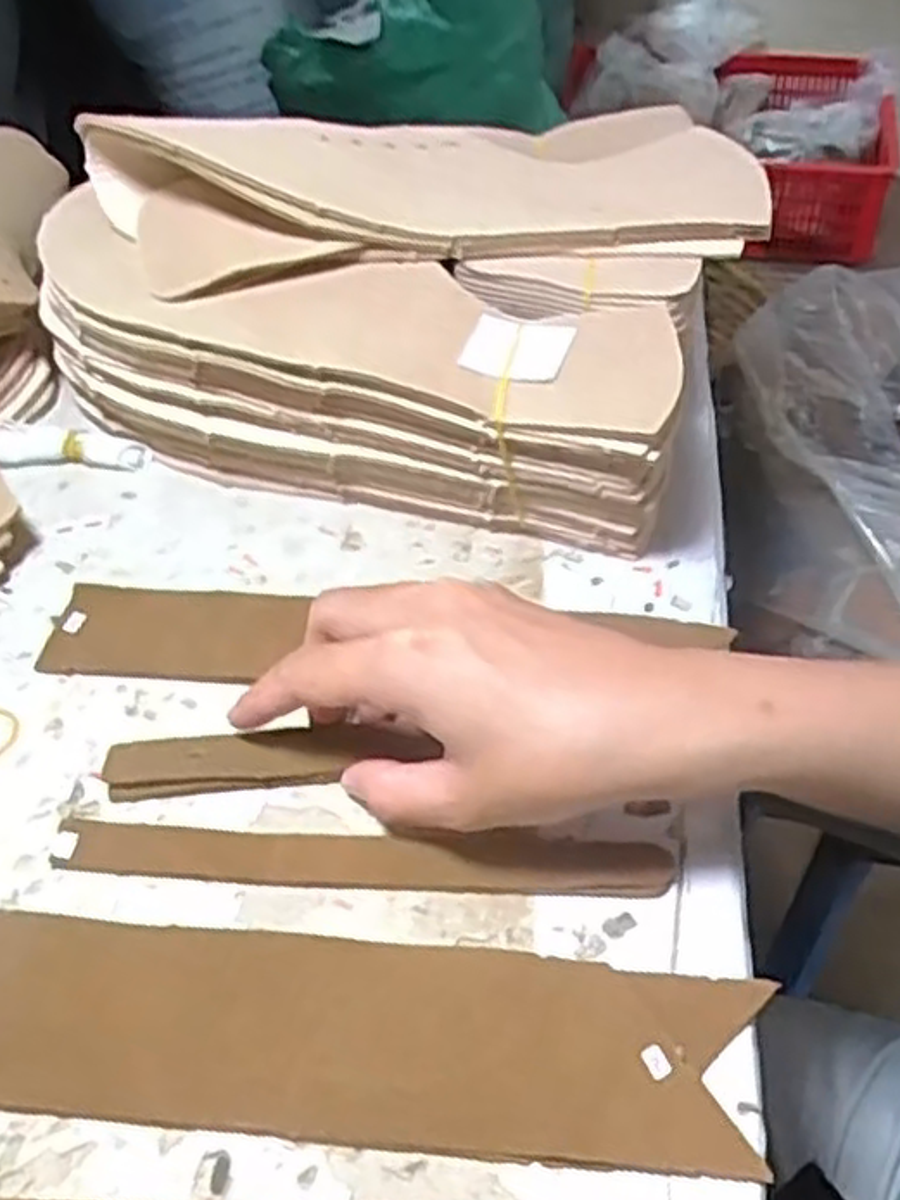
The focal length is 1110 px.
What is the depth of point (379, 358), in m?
0.40
